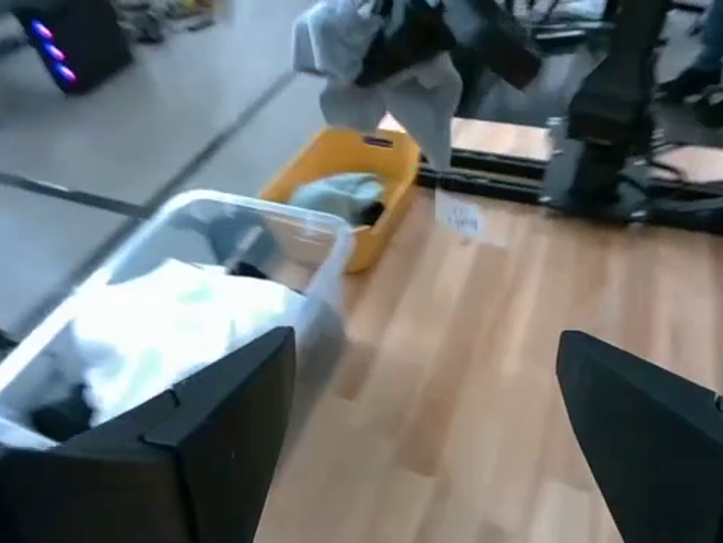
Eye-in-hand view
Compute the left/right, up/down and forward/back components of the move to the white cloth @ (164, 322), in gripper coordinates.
left 0.173 metres, then down 0.099 metres, then forward 0.228 metres
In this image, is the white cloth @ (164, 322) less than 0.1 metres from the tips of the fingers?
no
